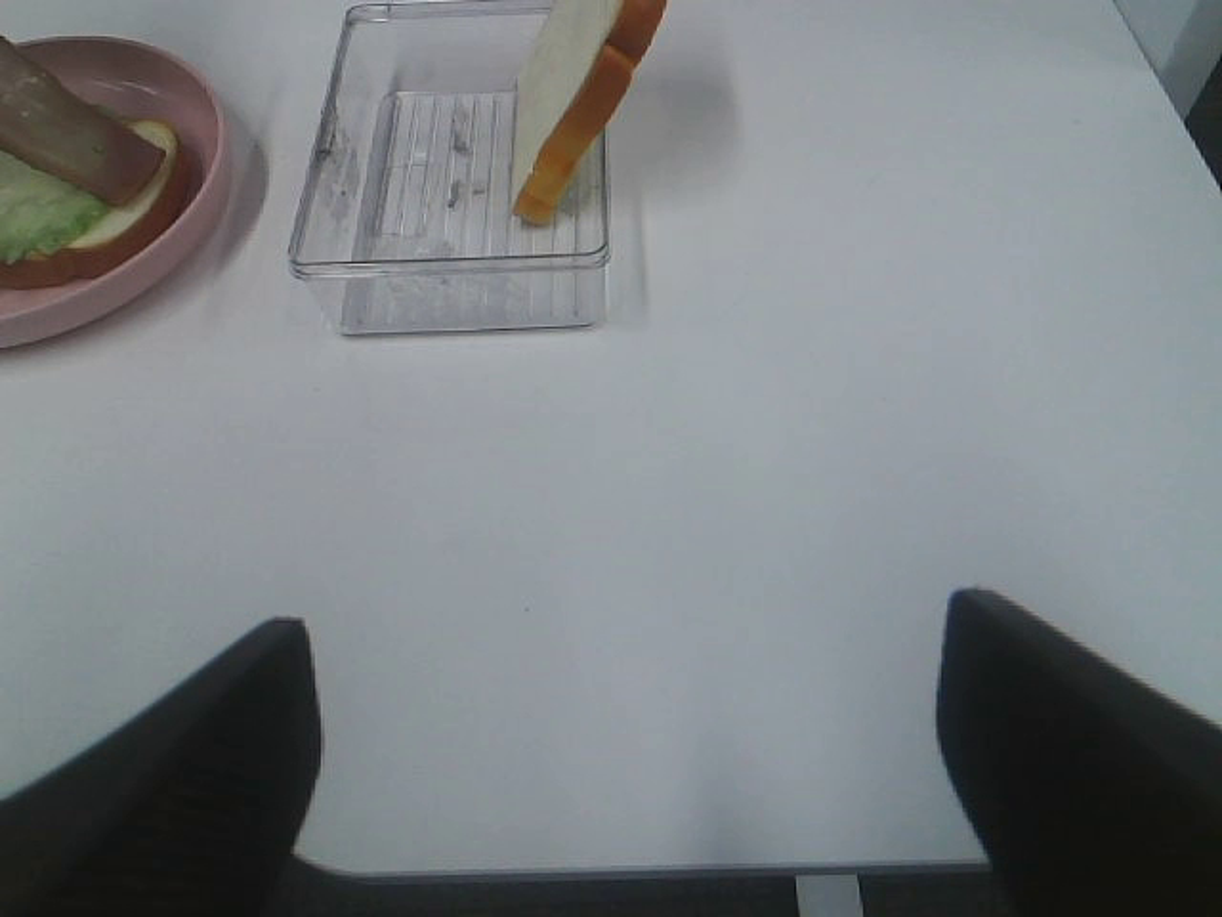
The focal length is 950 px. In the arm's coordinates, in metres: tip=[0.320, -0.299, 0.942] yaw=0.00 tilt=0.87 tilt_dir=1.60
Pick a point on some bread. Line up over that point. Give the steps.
Bread: at (575, 81)
Going straight down, the gripper lands at: (616, 844)
Error right in the image ≈ -0.014 m
Error up in the image ≈ 0.298 m
Image right, in the arm's axes = (cos(yaw), sin(yaw)) = (cos(0.00), sin(0.00)) = (1.000, 0.000)
Image up, in the arm's axes = (-sin(yaw), cos(yaw)) = (0.000, 1.000)
Move = error right · image right + error up · image up = -0.014 · (1.000, 0.000) + 0.298 · (0.000, 1.000) = (-0.014, 0.298) m
Target = tip + move = (0.320, -0.299) + (-0.014, 0.298) = (0.306, -0.001) m
Distance to move = √((-0.014)² + 0.298²) = 0.298 m
Already lined up (within 0.02 m)? 0.298 ≥ 0.02, so no
